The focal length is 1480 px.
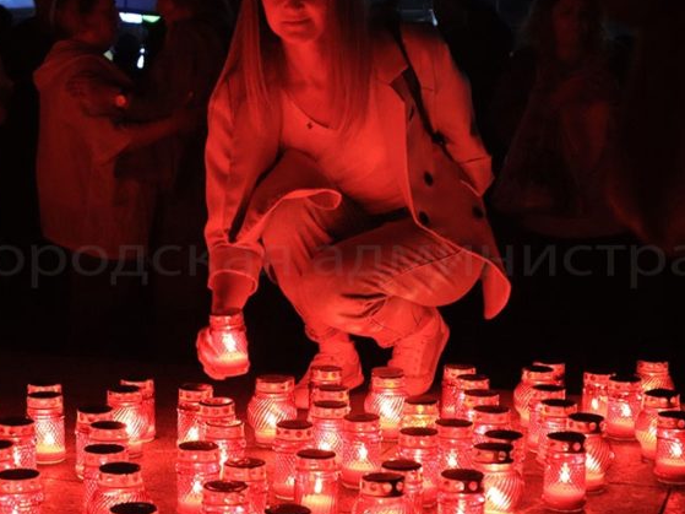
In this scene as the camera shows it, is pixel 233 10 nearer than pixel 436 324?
No

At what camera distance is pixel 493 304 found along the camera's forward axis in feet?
17.1

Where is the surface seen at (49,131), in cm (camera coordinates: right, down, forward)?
(-135, -58, 672)

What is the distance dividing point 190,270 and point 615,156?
4.48 m

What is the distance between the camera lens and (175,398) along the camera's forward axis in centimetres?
545

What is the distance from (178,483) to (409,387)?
1500 millimetres

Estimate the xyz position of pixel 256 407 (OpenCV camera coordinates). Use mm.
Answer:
(-274, 482, 4727)

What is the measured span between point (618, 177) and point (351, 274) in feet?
8.93

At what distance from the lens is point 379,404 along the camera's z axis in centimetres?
484

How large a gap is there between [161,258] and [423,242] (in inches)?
78.5

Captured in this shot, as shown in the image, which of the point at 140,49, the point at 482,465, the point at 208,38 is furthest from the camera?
the point at 140,49

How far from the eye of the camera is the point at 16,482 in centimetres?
346

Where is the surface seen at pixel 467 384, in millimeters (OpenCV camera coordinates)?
(396, 405, 4747)

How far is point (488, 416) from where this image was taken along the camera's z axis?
4247 mm

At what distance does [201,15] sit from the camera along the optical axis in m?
6.47

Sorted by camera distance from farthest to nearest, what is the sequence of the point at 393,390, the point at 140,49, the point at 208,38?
the point at 140,49, the point at 208,38, the point at 393,390

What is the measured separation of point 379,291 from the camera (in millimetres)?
5060

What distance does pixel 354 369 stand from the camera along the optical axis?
543 centimetres

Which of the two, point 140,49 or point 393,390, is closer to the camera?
point 393,390

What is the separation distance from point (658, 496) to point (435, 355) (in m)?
1.23

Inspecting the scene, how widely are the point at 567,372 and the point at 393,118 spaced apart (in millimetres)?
1991

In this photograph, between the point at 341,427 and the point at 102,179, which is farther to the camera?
the point at 102,179

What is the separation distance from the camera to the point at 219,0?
6554mm
